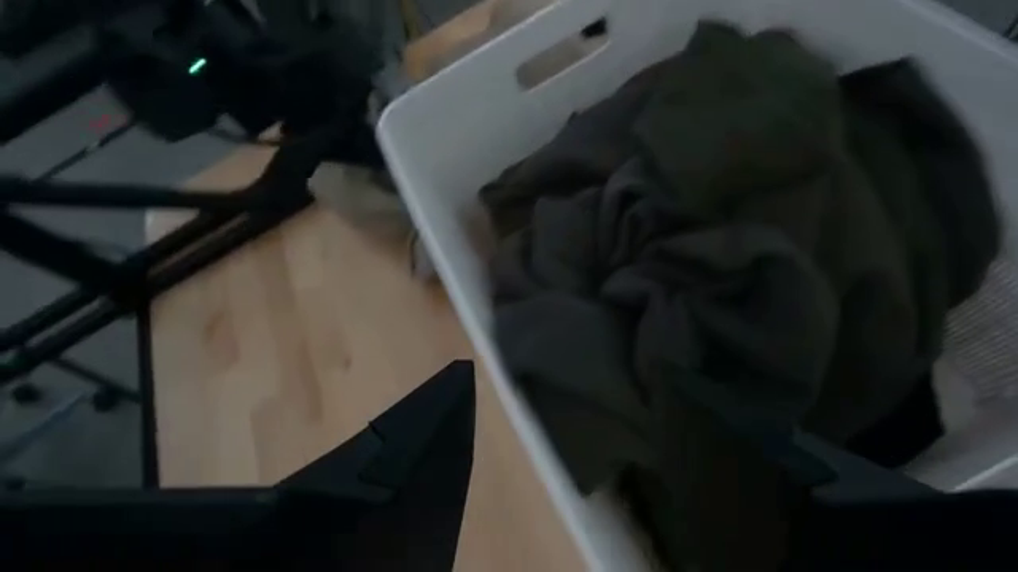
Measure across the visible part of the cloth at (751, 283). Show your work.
Physical size ≈ 25.8 cm
Opposite edges: (608, 101), (864, 427)
Size in the image = √((864 - 608)² + (427 - 101)²) = 415 px
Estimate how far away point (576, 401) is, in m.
0.244
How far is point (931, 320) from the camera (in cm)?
27.4
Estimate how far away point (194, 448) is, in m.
0.554
